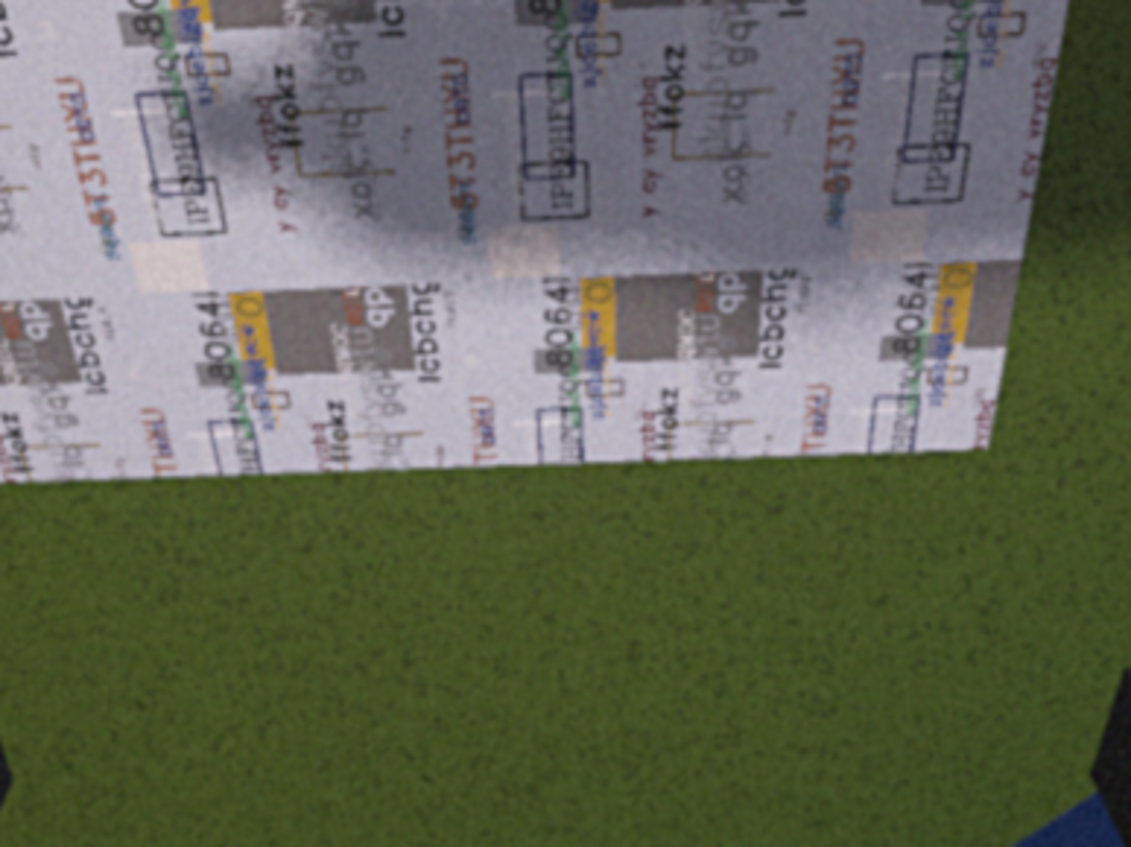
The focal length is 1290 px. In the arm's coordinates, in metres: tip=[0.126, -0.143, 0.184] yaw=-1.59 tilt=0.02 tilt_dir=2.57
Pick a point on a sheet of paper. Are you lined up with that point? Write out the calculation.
Sheet of paper: pixel (360, 109)
Going straight down, the gripper lands at: (547, 111)
Gap right in the image ≈ -0.041 m
Gap up in the image ≈ 0.001 m
Image right, in the arm's axes = (cos(yaw), sin(yaw)) = (cos(-1.59), sin(-1.59)) = (-0.019, -1.000)
Image up, in the arm's axes = (-sin(yaw), cos(yaw)) = (1.000, -0.019)
Move = gap right × image right + gap up × image up = -0.041 × (-0.019, -1.000) + 0.001 × (1.000, -0.019) = (0.002, 0.041) m
Target = tip + move = (0.126, -0.143) + (0.002, 0.041) = (0.128, -0.102) m
Length of the move = √(0.002² + 0.041²) = 0.041 m
Lined up (within 0.02 m)? 0.041 ≥ 0.02, so no
